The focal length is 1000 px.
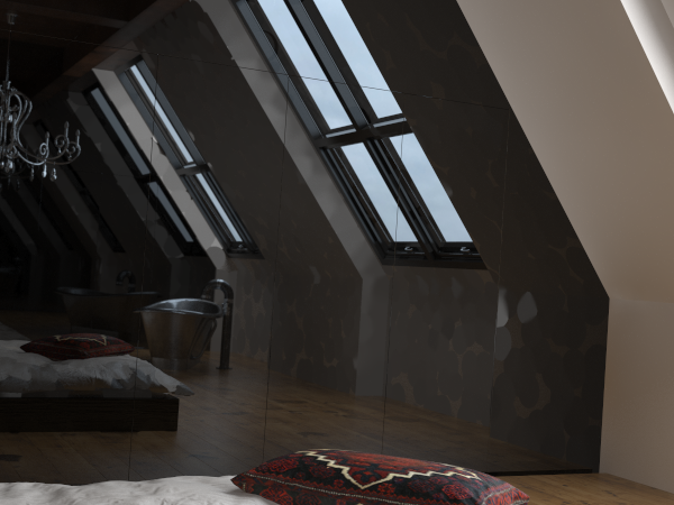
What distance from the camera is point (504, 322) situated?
548 centimetres

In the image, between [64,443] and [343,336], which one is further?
[343,336]

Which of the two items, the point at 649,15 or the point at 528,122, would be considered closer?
the point at 649,15

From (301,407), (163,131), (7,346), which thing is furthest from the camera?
(301,407)

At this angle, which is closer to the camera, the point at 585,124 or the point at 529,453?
the point at 585,124

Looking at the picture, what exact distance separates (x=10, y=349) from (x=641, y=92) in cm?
308

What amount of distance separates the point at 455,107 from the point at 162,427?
226 cm

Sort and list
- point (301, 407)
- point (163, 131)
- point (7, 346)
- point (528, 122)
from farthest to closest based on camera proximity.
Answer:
1. point (528, 122)
2. point (301, 407)
3. point (163, 131)
4. point (7, 346)

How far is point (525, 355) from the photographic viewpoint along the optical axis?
18.2 feet

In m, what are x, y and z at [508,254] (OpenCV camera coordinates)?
(0.94, 0.01, 5.49)

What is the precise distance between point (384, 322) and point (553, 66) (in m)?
1.55

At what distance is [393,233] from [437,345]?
0.65m

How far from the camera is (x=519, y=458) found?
554 centimetres

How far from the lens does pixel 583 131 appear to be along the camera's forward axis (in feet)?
16.8

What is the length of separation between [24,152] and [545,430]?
318 cm

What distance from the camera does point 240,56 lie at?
478 centimetres

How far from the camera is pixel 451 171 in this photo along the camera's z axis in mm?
5319

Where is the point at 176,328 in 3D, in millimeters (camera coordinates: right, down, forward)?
(-751, 355, 4661)

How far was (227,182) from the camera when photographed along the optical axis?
476cm

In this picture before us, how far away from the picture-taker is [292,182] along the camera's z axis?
16.1ft

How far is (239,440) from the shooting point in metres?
4.81

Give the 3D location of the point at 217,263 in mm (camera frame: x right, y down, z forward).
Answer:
(-571, 51, 4746)

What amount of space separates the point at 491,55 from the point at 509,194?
76 centimetres
